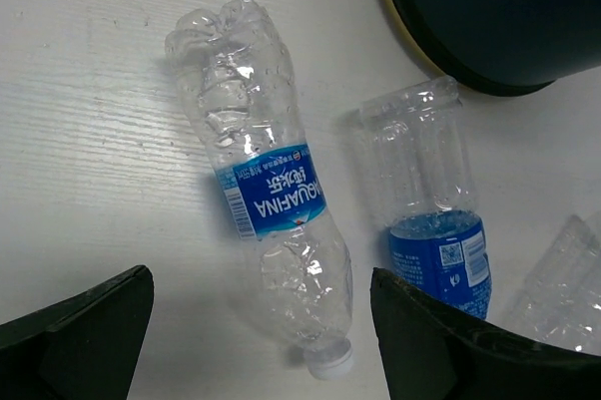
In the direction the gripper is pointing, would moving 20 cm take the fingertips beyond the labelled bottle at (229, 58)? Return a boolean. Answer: True
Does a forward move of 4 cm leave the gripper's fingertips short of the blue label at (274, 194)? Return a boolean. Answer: True
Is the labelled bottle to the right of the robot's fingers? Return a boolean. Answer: False
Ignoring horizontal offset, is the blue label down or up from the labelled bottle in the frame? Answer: Down
